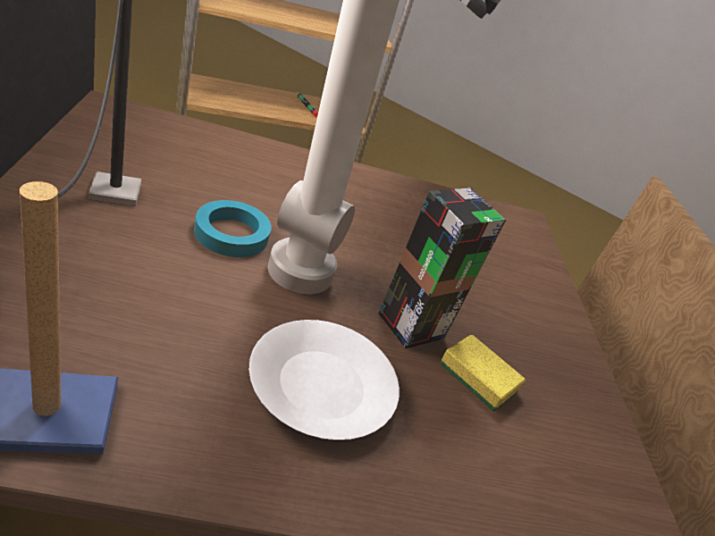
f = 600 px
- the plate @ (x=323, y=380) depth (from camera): 73.5 cm
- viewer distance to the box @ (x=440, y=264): 74.6 cm
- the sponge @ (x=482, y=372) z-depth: 79.1 cm
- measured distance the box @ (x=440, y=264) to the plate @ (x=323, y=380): 20.2 cm
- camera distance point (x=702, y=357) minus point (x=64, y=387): 37.7 cm
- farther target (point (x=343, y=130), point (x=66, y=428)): Point (x=343, y=130)
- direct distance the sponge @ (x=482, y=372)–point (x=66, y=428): 49.4 cm
